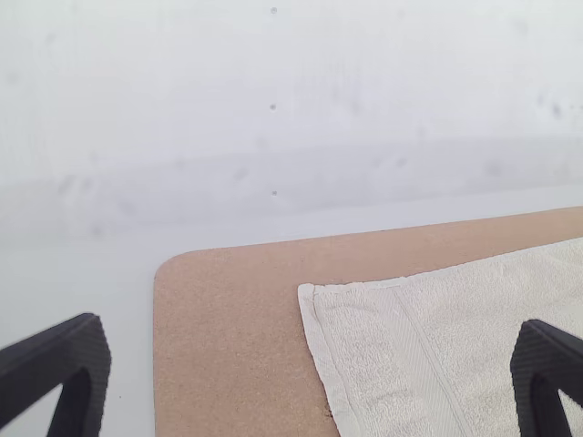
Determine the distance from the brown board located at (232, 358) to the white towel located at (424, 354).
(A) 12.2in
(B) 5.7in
(B)

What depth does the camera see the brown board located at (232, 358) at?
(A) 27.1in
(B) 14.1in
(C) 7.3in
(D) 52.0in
(B)

